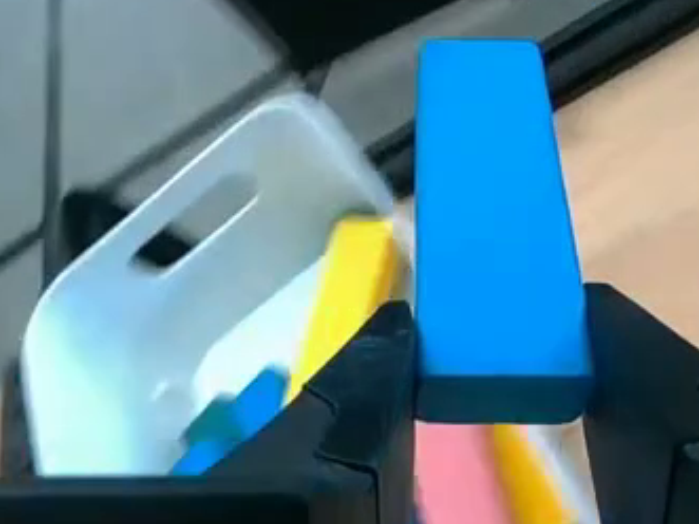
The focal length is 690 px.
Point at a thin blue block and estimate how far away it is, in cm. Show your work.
Location: (499, 265)
Opposite edges: (416, 232), (570, 230)
Size in the image = √((570 − 416)² + (232 − 230)²) = 154 px
Physical size ≈ 2.3 cm
Depth = focal length × physical size / size in the image = 690 × 2.3 / 154 = 10.3 cm
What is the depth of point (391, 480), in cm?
7.3
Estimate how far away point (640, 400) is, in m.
0.07
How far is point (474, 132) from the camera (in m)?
0.12
